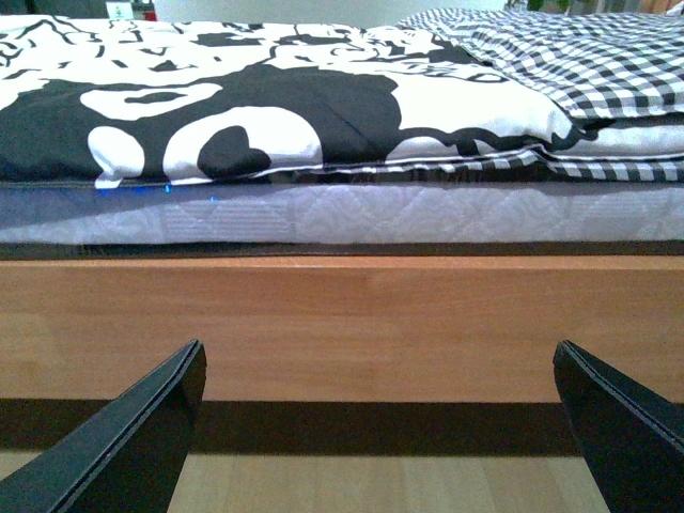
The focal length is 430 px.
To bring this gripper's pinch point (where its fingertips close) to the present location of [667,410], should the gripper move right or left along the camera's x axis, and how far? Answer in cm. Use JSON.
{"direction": "right", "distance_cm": 4.9}

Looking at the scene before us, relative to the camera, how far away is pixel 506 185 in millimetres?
333

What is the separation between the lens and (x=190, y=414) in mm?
90

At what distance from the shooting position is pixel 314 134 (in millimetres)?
313

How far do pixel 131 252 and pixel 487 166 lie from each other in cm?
28.5

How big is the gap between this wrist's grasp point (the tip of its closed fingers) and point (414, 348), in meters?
0.290

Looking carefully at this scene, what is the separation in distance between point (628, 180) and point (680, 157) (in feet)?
0.142

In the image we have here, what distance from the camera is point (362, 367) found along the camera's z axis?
392 millimetres

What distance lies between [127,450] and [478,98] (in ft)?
1.126

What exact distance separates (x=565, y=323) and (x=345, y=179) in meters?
0.225

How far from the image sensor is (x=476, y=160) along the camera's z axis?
12.54 inches

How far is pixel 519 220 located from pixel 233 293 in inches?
9.48

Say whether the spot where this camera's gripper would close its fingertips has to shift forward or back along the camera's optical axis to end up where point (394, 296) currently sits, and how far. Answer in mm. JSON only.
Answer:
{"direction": "forward", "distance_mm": 247}

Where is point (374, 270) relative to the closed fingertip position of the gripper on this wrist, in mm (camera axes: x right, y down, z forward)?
(17, -15, 232)

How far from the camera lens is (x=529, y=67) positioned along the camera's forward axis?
511mm

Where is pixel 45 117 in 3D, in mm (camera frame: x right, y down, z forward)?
(-225, -109, 319)

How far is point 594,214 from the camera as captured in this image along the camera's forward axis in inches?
13.69

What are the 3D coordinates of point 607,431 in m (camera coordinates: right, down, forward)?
(0.052, 0.033, 0.082)

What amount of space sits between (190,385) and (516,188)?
31.0 cm

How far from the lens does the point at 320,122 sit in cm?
31.8

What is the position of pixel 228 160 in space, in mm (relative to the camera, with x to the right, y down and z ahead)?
(-81, -72, 304)

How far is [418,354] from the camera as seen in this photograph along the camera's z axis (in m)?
0.383
